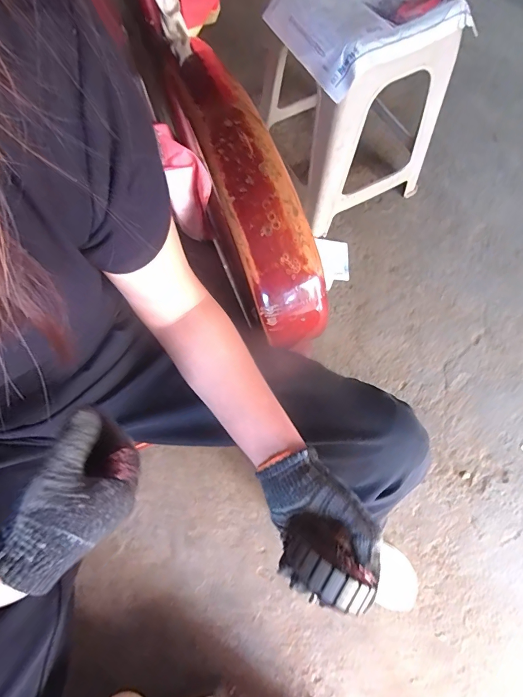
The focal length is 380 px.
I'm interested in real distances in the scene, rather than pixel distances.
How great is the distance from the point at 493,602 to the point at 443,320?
63.8cm

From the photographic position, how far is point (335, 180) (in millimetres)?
923

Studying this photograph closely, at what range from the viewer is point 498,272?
102.3 cm

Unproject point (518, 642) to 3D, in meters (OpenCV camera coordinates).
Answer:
(0.507, 0.580, 0.743)

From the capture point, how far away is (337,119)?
30.08 inches

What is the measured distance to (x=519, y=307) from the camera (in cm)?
96.5

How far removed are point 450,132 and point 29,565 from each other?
1478 mm

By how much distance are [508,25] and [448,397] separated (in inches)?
52.27

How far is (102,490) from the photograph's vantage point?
294 mm

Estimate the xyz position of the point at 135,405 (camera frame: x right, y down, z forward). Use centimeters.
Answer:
(-16.9, 7.7, 50.6)

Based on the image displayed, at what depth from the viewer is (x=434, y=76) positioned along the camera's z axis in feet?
2.556

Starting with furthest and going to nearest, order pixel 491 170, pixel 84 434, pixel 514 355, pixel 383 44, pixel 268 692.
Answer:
pixel 491 170 > pixel 514 355 > pixel 268 692 > pixel 383 44 > pixel 84 434

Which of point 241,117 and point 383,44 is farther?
point 383,44

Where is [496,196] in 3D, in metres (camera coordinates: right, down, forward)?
(0.686, -0.444, 1.099)

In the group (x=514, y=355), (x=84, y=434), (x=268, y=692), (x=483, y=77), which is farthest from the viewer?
(x=483, y=77)

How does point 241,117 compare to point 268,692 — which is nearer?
point 241,117

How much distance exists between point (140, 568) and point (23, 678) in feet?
1.696

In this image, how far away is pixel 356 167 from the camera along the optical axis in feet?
3.845

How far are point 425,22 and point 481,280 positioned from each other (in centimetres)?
61.5

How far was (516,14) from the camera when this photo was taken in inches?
50.28

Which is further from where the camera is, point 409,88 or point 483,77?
point 483,77

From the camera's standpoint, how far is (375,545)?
1.033 ft

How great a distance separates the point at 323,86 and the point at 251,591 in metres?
1.012
